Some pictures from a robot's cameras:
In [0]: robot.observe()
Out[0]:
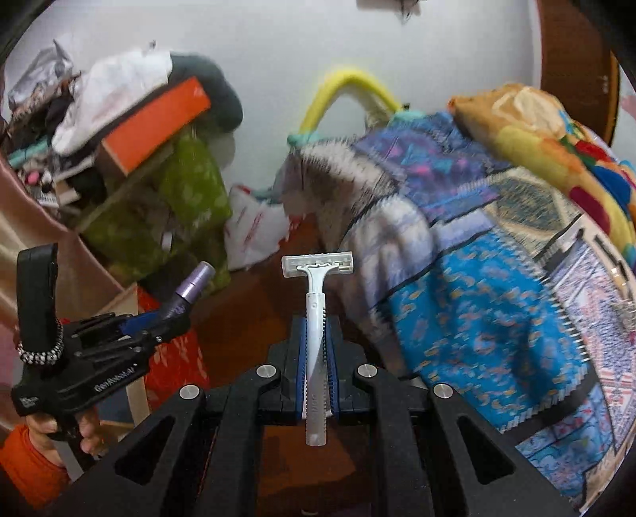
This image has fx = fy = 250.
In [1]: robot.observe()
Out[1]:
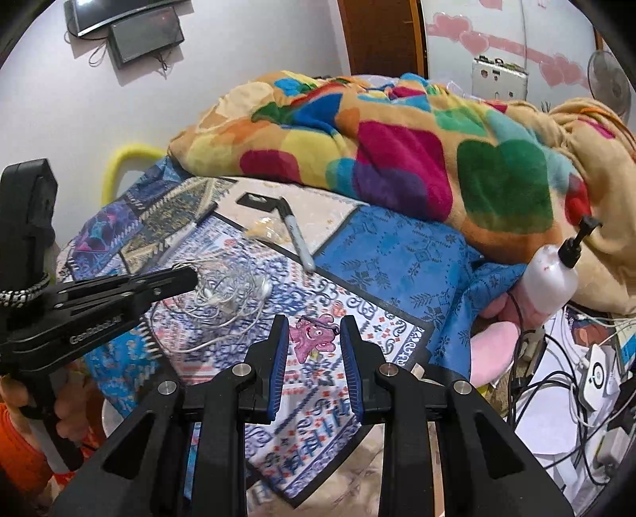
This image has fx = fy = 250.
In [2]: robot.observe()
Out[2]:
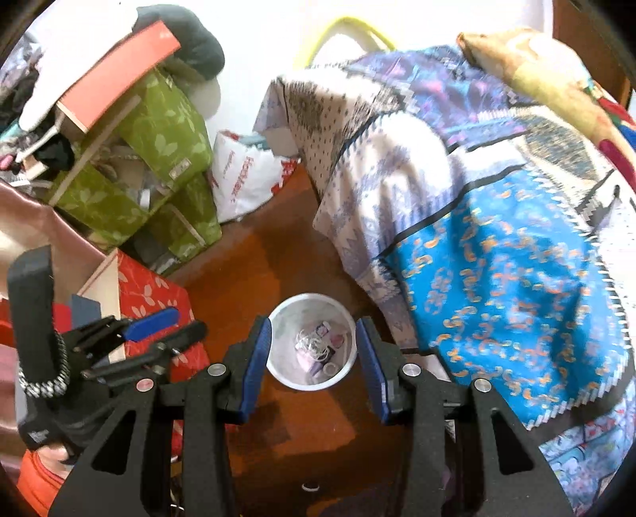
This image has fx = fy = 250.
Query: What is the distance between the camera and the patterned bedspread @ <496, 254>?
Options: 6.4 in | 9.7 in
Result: 6.4 in
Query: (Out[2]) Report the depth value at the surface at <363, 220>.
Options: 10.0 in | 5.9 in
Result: 10.0 in
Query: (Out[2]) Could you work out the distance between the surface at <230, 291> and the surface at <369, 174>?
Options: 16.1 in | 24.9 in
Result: 24.9 in
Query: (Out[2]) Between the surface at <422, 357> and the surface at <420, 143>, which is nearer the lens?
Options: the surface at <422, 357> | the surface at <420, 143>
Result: the surface at <420, 143>
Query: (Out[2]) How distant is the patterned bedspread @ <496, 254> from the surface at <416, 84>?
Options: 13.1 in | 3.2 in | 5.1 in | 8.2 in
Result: 8.2 in
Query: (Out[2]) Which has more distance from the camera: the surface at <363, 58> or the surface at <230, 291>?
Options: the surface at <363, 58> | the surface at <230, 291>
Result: the surface at <230, 291>
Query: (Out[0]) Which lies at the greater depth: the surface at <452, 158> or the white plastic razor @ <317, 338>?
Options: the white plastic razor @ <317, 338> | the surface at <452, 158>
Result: the surface at <452, 158>
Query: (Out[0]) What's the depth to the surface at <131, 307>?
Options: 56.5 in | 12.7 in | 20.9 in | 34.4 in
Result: 20.9 in
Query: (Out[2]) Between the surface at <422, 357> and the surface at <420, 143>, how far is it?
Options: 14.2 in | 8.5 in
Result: 8.5 in
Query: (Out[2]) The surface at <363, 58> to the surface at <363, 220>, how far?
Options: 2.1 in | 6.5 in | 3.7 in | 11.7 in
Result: 11.7 in
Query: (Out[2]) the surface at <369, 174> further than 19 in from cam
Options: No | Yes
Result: No
